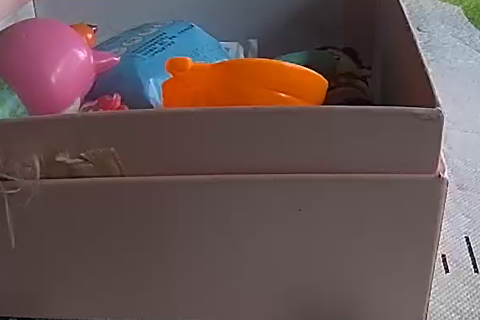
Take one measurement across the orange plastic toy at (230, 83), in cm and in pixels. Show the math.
Physical size ≈ 5.2 cm
Edge pixels: (163, 83), (328, 83)
Apparent size = 328 - 163 = 165 px
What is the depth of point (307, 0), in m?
0.302
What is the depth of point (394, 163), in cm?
14.7
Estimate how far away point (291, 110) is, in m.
0.140
